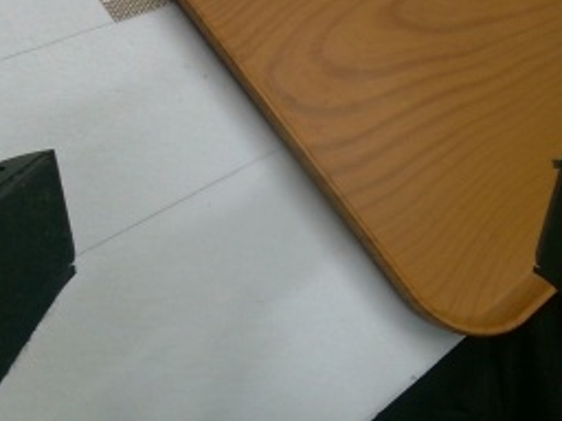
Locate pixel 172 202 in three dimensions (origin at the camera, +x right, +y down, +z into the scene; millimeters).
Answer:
(-42, -3, 185)

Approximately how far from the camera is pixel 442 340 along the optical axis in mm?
187

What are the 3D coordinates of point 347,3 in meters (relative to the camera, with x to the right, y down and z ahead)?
(0.034, -0.107, 0.247)

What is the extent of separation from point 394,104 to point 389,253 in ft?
0.248

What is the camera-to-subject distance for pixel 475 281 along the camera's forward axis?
0.643 feet

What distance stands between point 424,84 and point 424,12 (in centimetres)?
5.0

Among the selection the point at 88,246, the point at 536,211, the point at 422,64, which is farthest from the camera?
the point at 422,64

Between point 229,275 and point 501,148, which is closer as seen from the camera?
point 229,275

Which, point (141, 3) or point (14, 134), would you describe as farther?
point (141, 3)

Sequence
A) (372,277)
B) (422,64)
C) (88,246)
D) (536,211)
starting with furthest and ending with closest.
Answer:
(422,64) > (536,211) > (372,277) > (88,246)

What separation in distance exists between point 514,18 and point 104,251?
25.3 centimetres

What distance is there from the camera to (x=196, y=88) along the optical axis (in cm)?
21.0

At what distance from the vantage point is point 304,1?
0.789ft

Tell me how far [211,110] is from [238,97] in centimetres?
1.5

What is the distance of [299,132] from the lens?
20.7cm

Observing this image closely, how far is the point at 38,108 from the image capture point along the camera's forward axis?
188 mm

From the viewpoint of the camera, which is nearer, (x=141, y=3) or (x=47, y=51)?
(x=47, y=51)

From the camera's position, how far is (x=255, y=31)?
0.225m

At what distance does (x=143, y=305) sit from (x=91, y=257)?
2.6cm

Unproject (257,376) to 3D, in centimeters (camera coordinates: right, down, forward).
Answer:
(-0.8, 5.8, 16.5)

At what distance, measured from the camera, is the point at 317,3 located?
0.242m

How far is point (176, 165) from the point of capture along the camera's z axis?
19.2cm

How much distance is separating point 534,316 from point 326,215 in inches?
4.16
